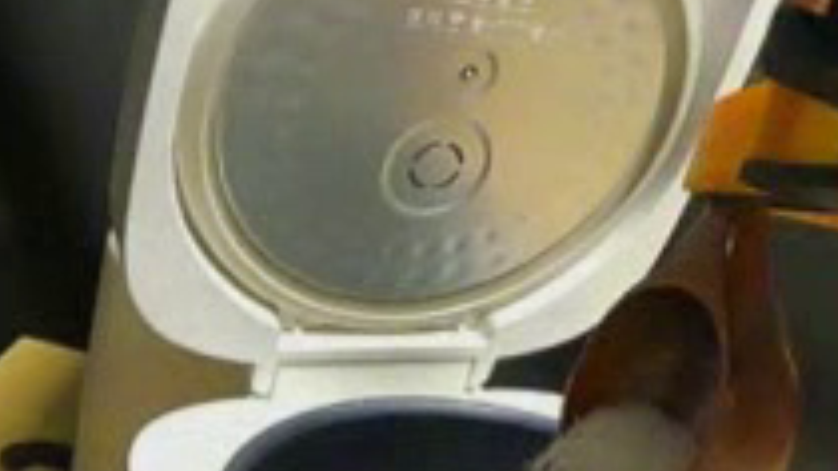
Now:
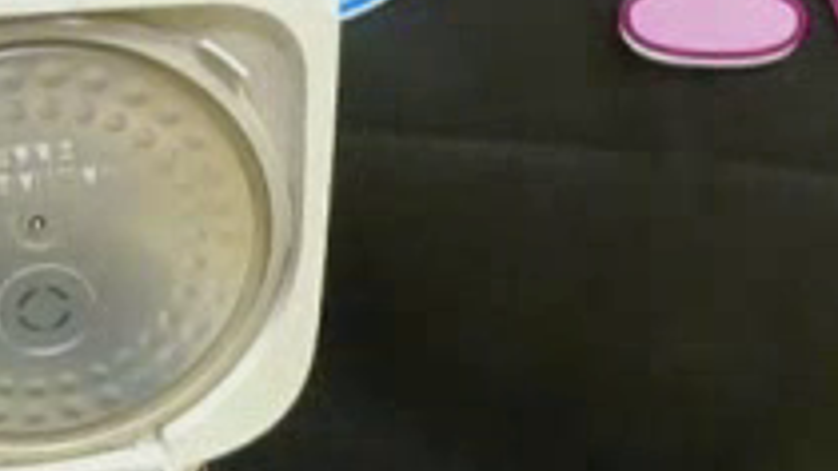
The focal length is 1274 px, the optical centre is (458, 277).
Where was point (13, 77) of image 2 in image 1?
out of view
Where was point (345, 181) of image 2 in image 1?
hidden
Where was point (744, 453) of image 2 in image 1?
out of view
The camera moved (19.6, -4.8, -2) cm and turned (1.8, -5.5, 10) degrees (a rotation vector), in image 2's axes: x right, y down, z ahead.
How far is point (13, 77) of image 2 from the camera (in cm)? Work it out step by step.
In image 1: out of view, so can't triangulate
Depth ≈ 44.2 cm
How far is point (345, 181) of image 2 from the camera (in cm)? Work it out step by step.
In image 1: hidden, so can't triangulate
Depth ≈ 79.5 cm
